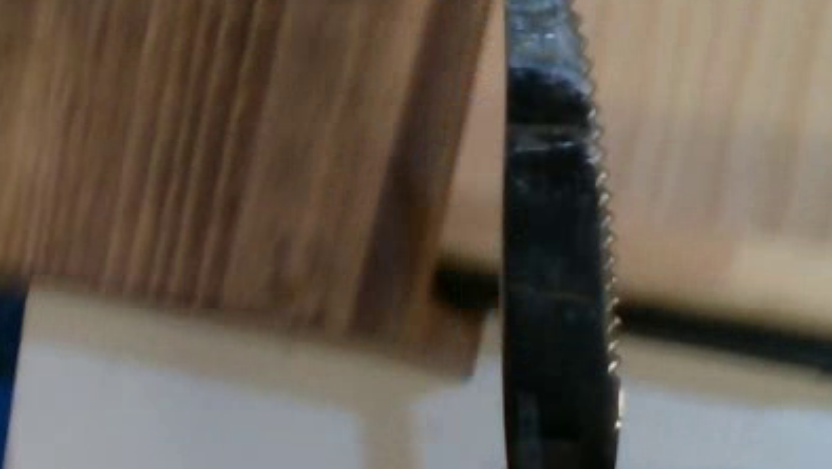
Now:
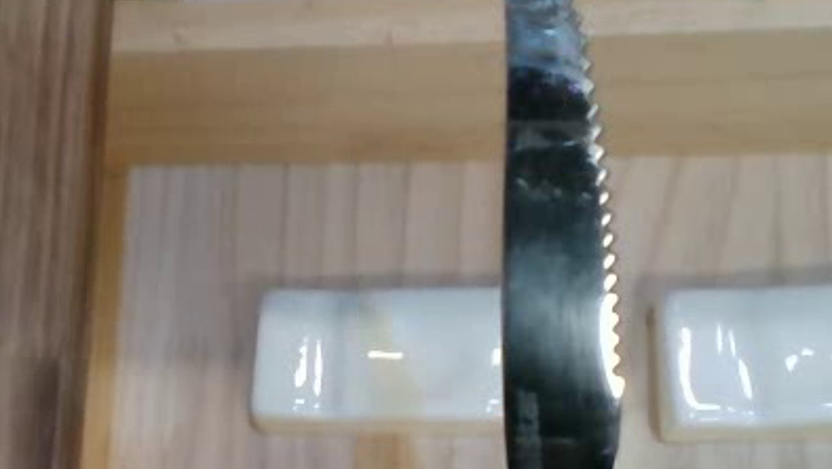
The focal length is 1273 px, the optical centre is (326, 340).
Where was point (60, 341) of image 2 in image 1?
out of view
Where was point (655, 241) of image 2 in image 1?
out of view
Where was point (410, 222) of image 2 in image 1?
out of view
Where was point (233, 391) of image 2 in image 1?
out of view
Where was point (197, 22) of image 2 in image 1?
out of view
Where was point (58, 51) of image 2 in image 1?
out of view
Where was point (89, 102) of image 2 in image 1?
out of view
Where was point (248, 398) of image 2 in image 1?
out of view
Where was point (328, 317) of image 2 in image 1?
out of view
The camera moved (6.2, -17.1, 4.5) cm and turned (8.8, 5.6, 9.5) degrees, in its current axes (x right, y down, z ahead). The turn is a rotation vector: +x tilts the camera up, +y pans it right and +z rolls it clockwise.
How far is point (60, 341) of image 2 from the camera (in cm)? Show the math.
Match in image 1: out of view, so can't triangulate
Depth: about 30.8 cm
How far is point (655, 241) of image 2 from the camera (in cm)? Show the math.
Match in image 1: out of view, so can't triangulate
Depth: about 39.9 cm
